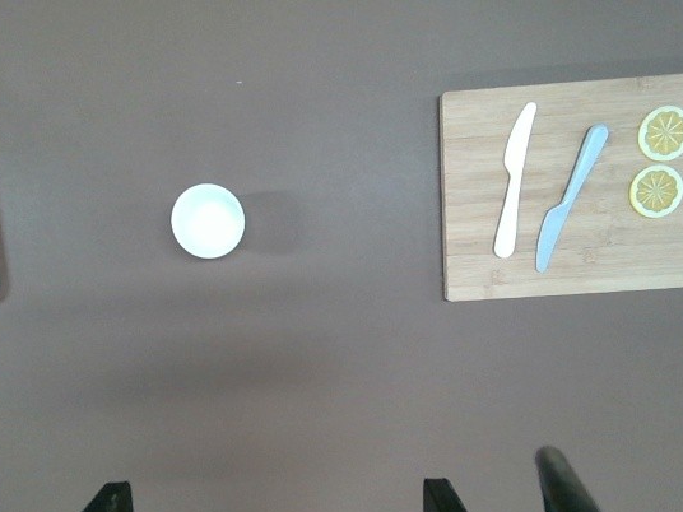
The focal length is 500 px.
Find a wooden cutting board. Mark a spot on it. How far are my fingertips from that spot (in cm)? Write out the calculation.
Where the fingertips would meet: pixel (277, 487), depth: about 16.4 cm
Wooden cutting board: pixel (611, 248), depth: about 58.2 cm
Ahead = object depth - fingertip depth = 58.2 - 16.4 = 41.8 cm
Right of the fingertips: about 36.8 cm
Down from the fingertips: about -13.0 cm
Distance = sqrt(ahead^2 + right^2 + down^2) = sqrt(41.8^2 + 36.8^2 + (-13.0)^2) = 57.2 cm
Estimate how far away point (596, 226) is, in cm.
57.7
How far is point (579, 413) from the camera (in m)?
0.621
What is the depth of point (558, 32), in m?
0.546
